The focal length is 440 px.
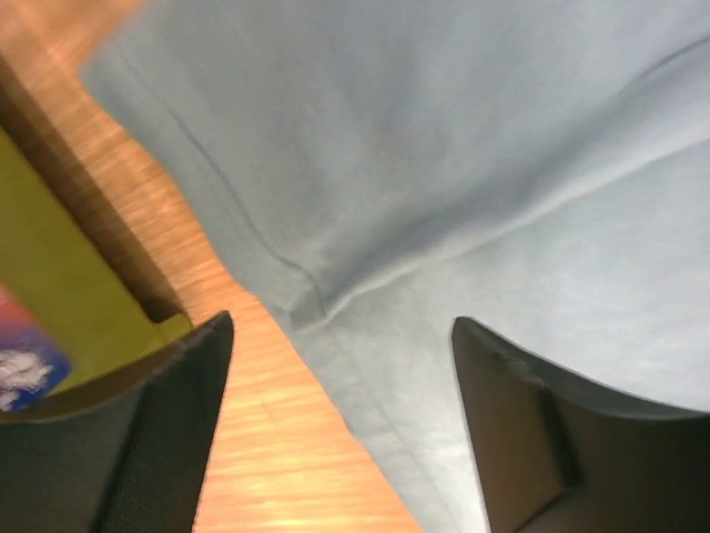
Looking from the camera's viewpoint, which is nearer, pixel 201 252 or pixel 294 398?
pixel 201 252

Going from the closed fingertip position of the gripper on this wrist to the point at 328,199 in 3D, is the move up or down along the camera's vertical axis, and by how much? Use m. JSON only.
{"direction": "up", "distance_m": 0.046}

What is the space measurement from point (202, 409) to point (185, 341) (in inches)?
0.74

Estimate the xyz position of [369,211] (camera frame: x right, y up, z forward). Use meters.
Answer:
(0.006, 0.023, 0.176)

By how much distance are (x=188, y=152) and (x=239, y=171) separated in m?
0.024

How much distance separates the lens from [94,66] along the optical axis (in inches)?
6.82

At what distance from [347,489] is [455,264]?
0.592 feet

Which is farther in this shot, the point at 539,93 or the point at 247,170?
the point at 247,170

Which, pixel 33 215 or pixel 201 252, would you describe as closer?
pixel 33 215

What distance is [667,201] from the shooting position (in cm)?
14.6

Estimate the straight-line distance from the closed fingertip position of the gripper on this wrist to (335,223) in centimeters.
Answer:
5.0

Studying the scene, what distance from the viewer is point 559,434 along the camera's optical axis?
0.075 meters

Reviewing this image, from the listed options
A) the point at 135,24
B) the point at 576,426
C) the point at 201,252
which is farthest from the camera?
the point at 201,252

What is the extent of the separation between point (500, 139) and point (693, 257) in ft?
0.266

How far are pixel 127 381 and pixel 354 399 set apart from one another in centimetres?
16.0

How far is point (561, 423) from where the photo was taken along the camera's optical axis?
7.5 cm

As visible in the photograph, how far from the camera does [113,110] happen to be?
18.1 centimetres

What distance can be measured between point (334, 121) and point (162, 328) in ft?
0.432

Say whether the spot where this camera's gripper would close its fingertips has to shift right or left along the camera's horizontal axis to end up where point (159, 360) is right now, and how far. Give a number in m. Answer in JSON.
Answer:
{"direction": "left", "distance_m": 0.042}

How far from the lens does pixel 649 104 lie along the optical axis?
13.4cm

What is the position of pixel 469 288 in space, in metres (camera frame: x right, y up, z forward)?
(0.047, -0.008, 0.182)

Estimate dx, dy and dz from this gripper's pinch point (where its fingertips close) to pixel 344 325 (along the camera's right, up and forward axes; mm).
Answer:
(-2, -9, 60)

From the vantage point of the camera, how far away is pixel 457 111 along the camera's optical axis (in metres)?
0.149

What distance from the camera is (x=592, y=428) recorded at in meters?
0.065

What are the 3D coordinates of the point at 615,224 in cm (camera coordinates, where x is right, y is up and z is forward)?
(9.3, 1.6, 15.4)

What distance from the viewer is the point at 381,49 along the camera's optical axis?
0.474 ft

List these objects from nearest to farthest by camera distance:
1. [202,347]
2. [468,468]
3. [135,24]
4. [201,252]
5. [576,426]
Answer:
[576,426] → [202,347] → [135,24] → [201,252] → [468,468]
